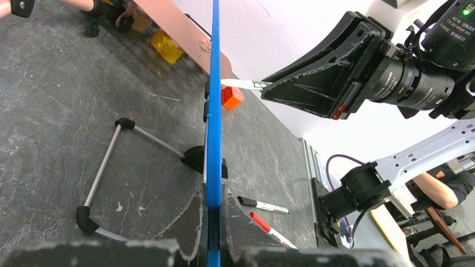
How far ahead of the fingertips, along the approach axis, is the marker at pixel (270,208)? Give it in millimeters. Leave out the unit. 148
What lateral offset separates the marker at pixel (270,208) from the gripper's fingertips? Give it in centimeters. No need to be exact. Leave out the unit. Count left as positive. -9
